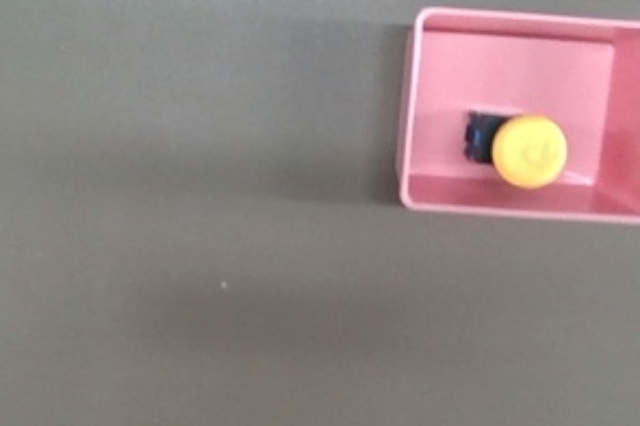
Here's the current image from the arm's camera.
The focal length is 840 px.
To get the yellow button at (532,148) more centred, should the arm rotate the camera a bit left? no
If x were measured rightward from the left edge, which of the yellow button at (532,148) and the image centre would have the higher x, the centre or the object? the object
Splitting the photo down the middle, which half would be wrong to throw away if the part of the pink box at (604,74) is needed, right or left? right
